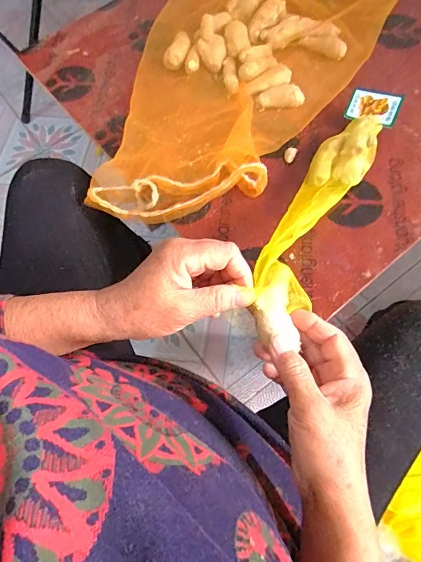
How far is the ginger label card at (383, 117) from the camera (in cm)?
48.4
